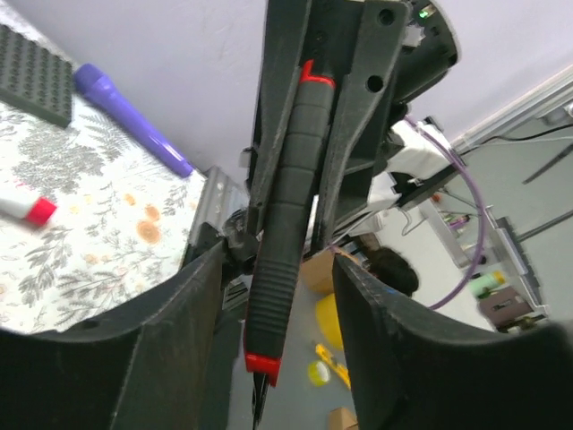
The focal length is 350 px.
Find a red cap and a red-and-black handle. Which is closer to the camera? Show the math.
Red cap: pixel (45, 208), depth ≈ 36.2 cm
Red-and-black handle: pixel (275, 275), depth ≈ 12.6 cm
Comparison: 12.6 < 36.2
Closer: red-and-black handle
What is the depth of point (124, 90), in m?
0.656
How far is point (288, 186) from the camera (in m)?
0.135
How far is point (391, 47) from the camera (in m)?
0.155
